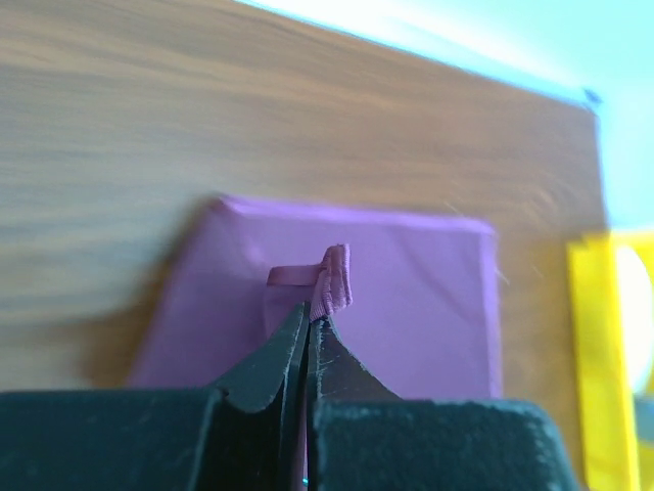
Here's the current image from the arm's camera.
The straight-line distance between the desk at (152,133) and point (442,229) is 262mm.
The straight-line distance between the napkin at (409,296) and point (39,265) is 260mm.
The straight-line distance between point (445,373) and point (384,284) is 115mm.
